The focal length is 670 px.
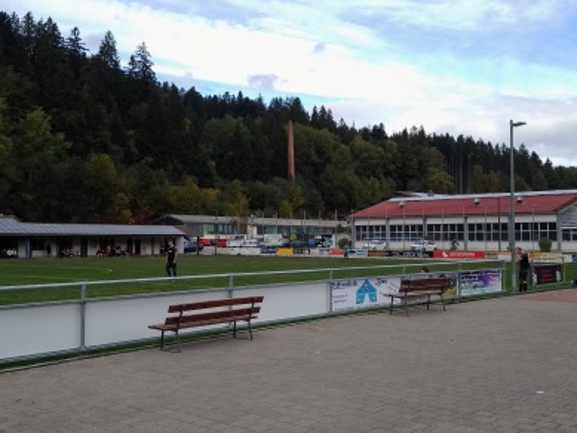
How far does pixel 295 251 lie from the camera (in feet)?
250

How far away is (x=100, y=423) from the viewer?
6.86 metres

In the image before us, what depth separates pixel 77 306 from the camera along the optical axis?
10555 mm

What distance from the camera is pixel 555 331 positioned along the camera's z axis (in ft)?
46.0

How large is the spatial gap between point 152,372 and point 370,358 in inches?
138

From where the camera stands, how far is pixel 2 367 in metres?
9.63

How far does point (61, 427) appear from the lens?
6692 mm

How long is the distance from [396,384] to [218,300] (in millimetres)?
4579

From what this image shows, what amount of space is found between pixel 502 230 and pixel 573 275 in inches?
1791

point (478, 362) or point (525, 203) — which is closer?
point (478, 362)

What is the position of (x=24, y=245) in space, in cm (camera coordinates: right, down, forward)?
(-2787, 307, 7023)

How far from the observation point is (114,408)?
7.46 m

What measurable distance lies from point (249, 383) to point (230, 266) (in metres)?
38.5

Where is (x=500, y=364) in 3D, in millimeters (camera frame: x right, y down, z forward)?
(3259, 2272, 10311)

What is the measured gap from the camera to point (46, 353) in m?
9.99

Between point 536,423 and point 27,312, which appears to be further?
point 27,312

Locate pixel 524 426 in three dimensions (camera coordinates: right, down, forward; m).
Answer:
(2.41, 2.15, 6.87)

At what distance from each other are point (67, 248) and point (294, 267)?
4012 centimetres

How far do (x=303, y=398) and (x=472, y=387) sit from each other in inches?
89.5

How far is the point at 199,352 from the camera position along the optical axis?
36.5 feet

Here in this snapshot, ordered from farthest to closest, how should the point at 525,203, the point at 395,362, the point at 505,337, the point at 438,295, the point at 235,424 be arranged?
the point at 525,203, the point at 438,295, the point at 505,337, the point at 395,362, the point at 235,424

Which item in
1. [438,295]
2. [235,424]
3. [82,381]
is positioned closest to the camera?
[235,424]

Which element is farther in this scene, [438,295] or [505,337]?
[438,295]
